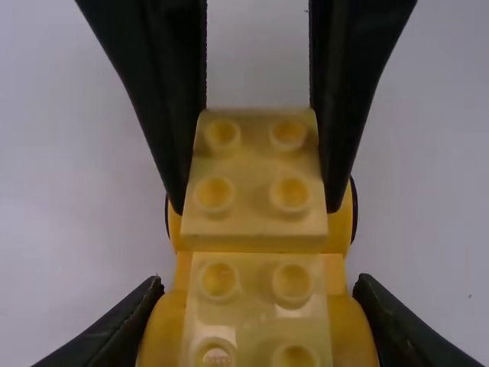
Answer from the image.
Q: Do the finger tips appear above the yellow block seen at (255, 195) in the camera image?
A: No.
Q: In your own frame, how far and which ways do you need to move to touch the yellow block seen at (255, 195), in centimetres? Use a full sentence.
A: Expressed in the hand's own frame, the displacement to the yellow block seen at (255, 195) is 0.1 centimetres right, 4.0 centimetres up and 0.8 centimetres back.
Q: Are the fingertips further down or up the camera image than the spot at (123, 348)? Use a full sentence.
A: The fingertips are further up in the camera image.
